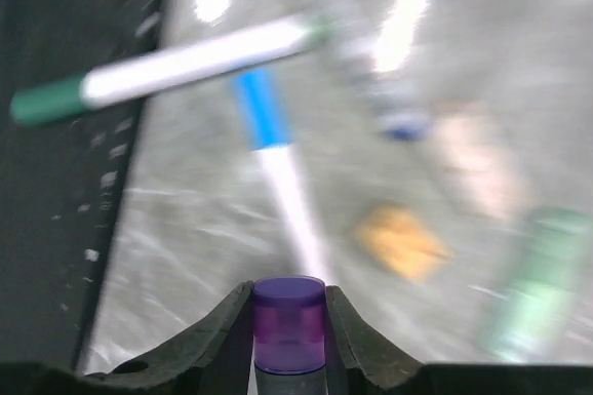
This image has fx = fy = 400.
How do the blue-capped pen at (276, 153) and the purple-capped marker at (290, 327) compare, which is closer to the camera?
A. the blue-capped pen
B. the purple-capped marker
B. the purple-capped marker
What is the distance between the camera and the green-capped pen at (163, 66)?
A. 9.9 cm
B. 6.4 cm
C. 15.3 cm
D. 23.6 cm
C. 15.3 cm
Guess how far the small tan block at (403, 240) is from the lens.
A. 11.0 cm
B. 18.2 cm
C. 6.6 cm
B. 18.2 cm
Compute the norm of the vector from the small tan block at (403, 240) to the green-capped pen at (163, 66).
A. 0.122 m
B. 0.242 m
A. 0.122 m
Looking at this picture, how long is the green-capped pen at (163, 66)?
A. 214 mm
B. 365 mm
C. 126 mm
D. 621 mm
C. 126 mm
